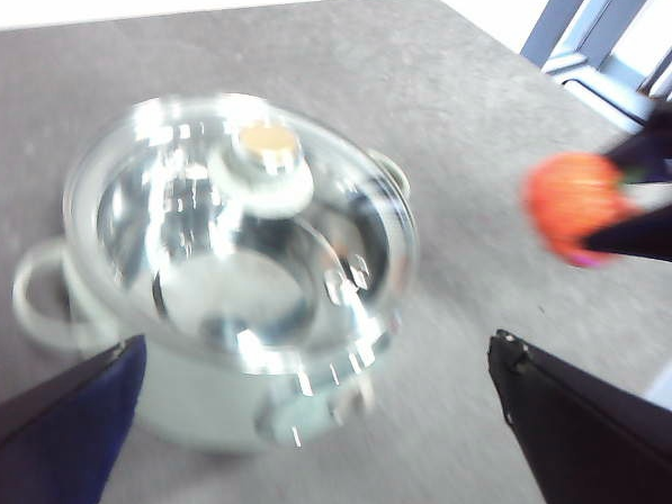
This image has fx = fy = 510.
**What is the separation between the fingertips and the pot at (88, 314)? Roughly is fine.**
About 21 centimetres

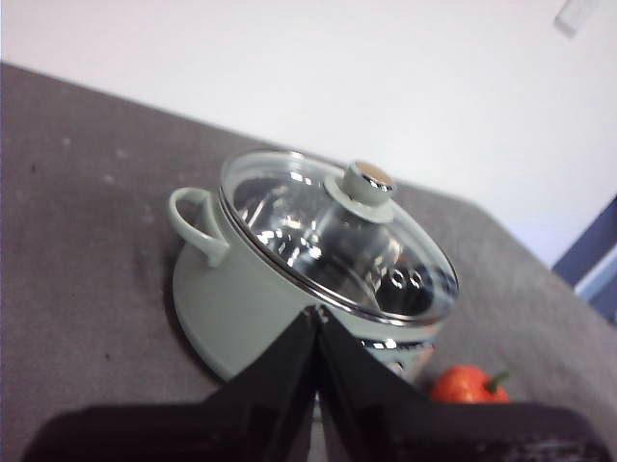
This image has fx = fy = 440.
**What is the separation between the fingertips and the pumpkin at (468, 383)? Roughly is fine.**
About 37 centimetres

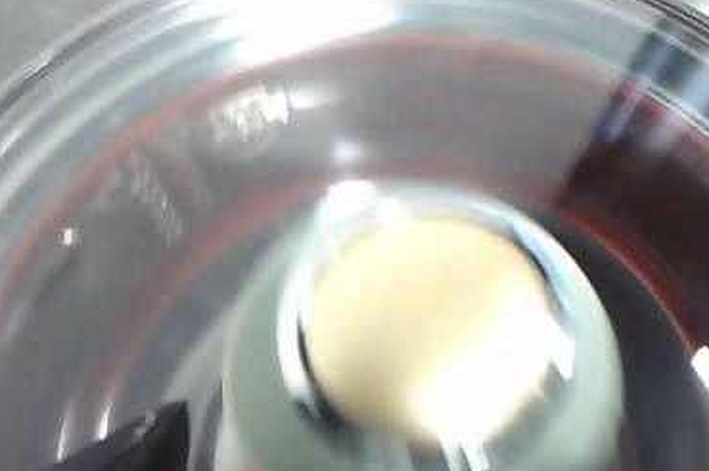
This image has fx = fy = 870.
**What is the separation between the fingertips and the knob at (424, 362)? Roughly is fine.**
About 1 centimetre

